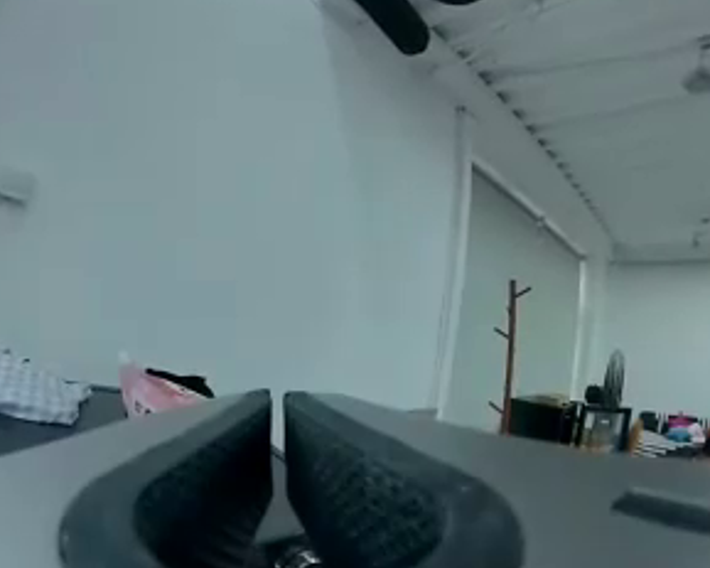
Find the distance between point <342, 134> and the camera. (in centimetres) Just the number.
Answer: 120.3
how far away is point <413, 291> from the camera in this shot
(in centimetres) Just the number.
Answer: 154.3
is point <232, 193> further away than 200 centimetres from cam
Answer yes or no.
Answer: No
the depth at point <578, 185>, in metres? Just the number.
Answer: 2.589
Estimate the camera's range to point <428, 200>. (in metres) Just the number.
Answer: 1.551
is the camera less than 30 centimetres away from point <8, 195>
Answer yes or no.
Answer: No
